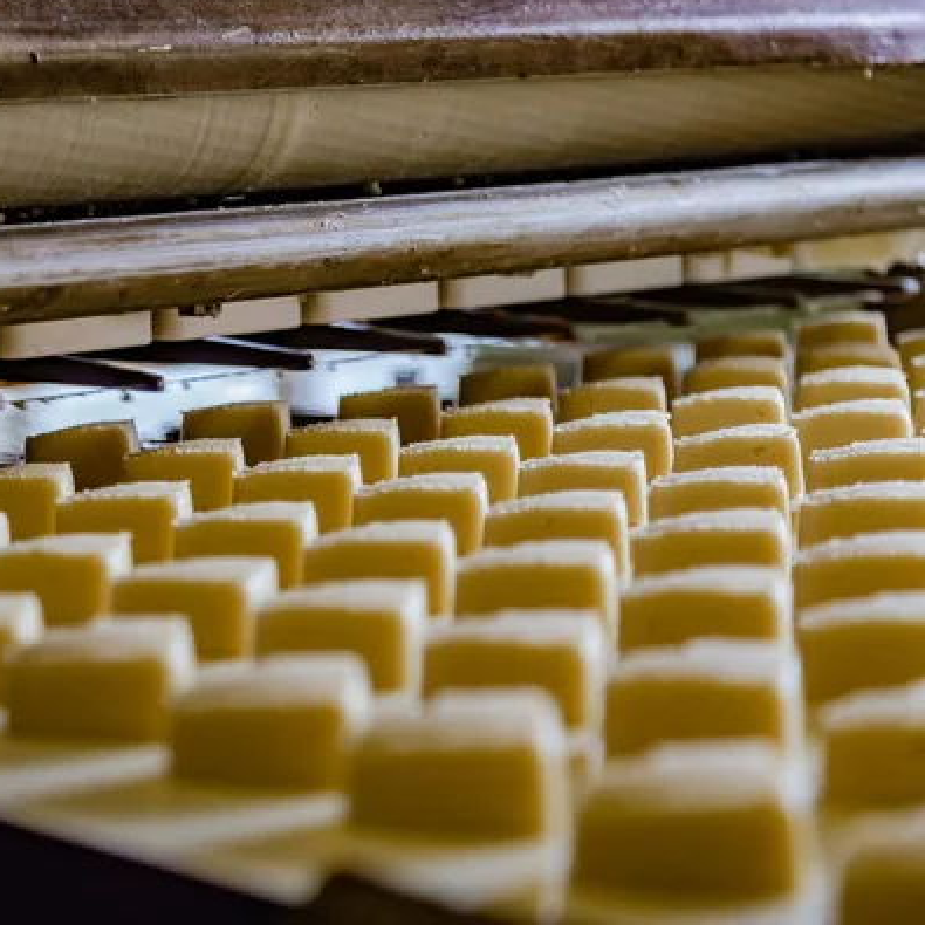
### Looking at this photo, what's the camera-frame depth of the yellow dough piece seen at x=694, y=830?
559 millimeters

